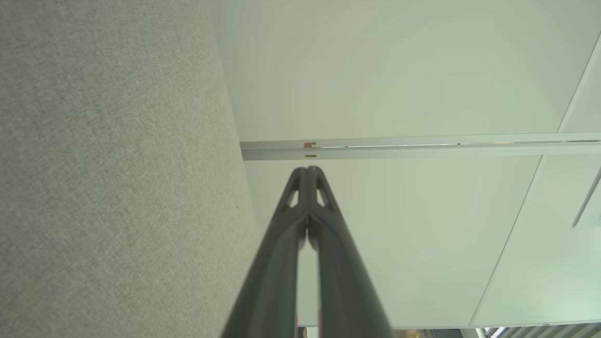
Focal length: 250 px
**what's the real distance pixel column 92, row 83 to pixel column 417, row 311**
approximately 138.6 centimeters

**At what distance from the camera does pixel column 434, row 292 appear?**
approximately 107.4 centimeters

**how much behind pixel column 137, row 149 is pixel column 366, row 185**
approximately 63.0 centimeters

